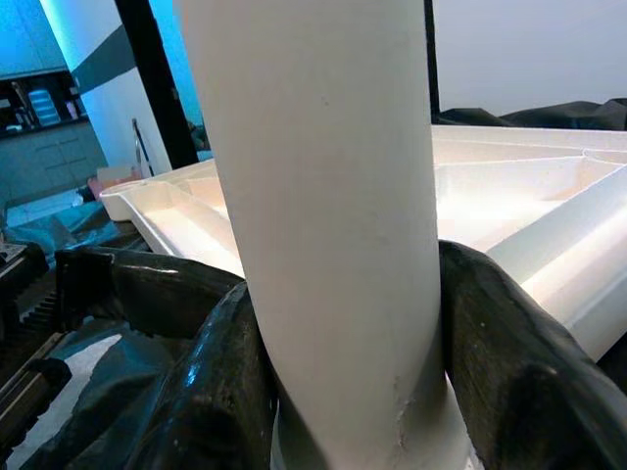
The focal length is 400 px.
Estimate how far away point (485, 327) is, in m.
0.061
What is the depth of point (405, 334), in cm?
6.5
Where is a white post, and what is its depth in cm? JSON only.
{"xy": [312, 85], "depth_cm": 5.5}
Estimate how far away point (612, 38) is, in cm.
52.3
